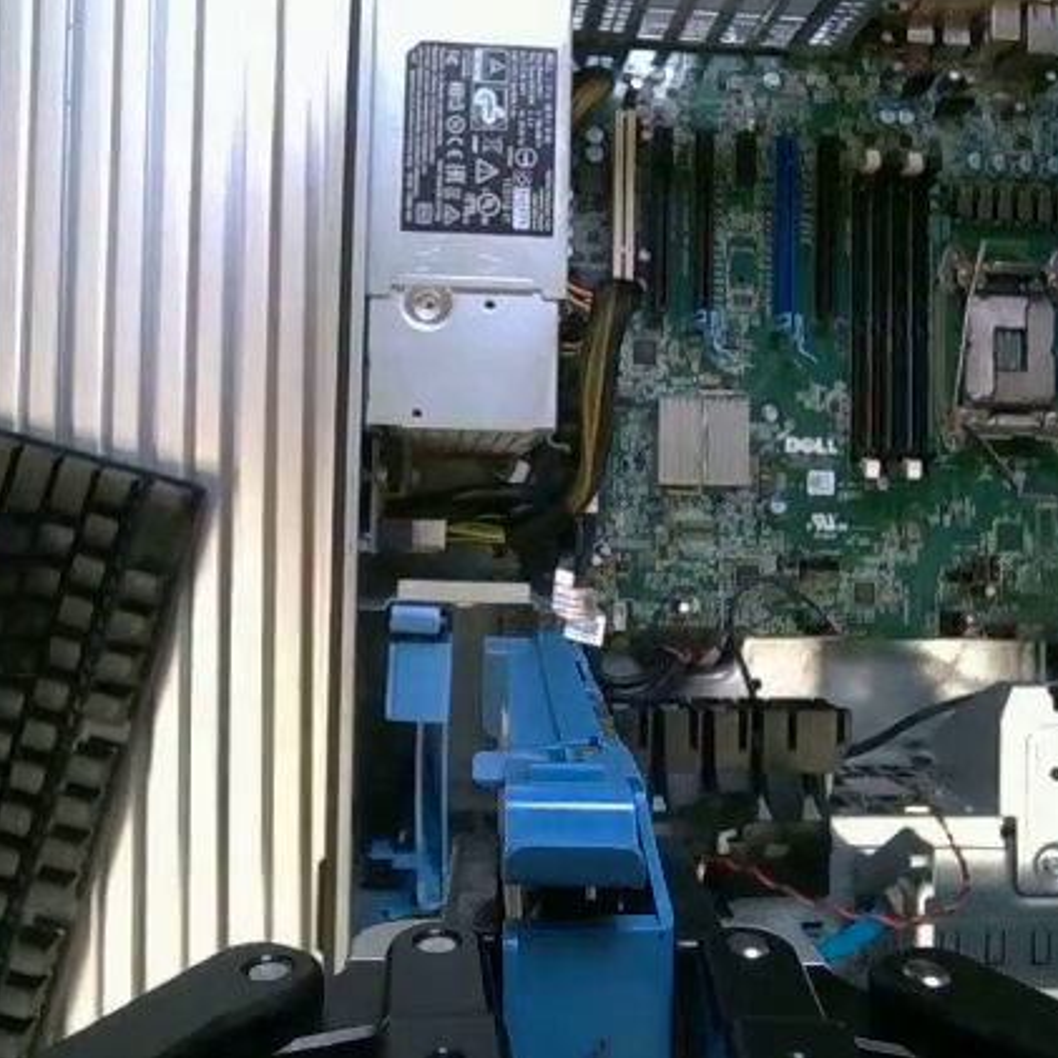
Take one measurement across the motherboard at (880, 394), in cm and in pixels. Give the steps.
True span ≈ 29.1 cm
Edge pixels: (880, 54), (880, 637)
Span in the image = 637 - 54 = 583 px
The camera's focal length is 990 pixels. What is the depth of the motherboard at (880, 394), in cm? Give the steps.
Distance from the camera = focal length × true span / span in the image = 990 × 29.1 / 583 = 49.4 cm
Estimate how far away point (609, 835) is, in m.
0.110
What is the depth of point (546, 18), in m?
0.332
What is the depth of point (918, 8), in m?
0.471
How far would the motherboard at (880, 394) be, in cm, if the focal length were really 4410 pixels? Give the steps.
Distance from the camera = focal length × true span / span in the image = 4410 × 29.1 / 583 = 220.1 cm
